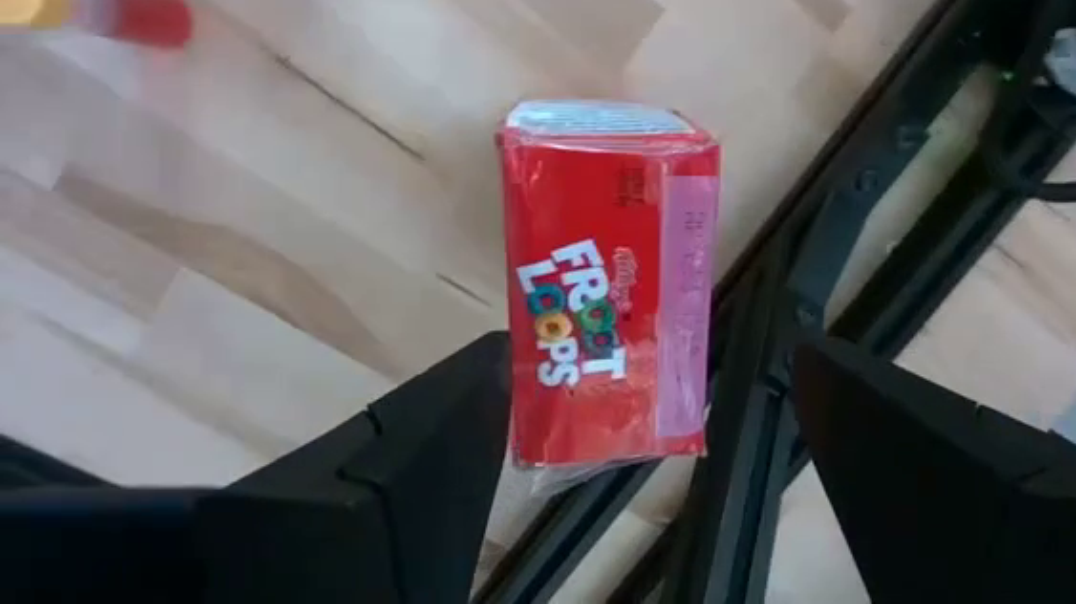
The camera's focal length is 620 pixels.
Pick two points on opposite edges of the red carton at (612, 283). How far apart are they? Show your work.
Physical size ≈ 4.0 cm
Endpoints: (509, 283), (711, 283)
Size in the image = 711 - 509 = 202 px
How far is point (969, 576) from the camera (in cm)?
6.2
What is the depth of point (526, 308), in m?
0.118
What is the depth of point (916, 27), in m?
0.235
